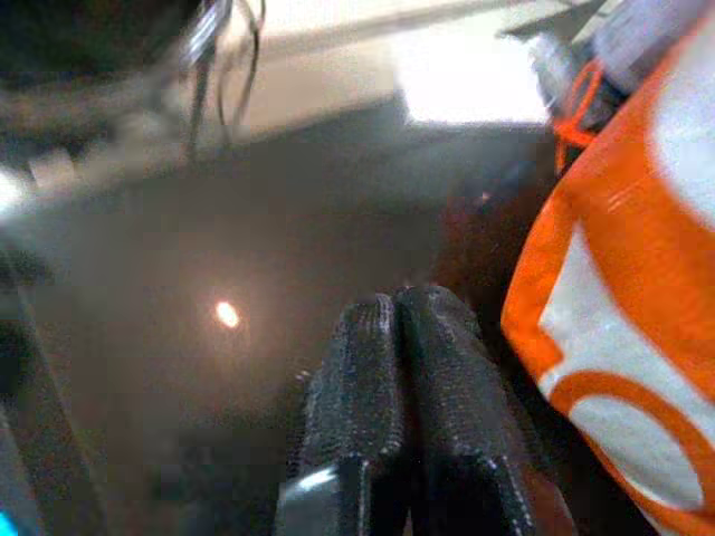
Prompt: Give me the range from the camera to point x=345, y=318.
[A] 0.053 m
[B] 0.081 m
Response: [B] 0.081 m

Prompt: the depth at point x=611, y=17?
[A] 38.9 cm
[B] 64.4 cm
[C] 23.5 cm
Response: [C] 23.5 cm

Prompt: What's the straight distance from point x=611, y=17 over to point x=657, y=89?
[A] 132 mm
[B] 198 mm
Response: [A] 132 mm

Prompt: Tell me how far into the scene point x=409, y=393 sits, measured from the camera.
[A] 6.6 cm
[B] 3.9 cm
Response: [A] 6.6 cm

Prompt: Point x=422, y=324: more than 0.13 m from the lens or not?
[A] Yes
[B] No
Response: [B] No

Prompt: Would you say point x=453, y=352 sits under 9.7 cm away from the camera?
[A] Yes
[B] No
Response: [A] Yes

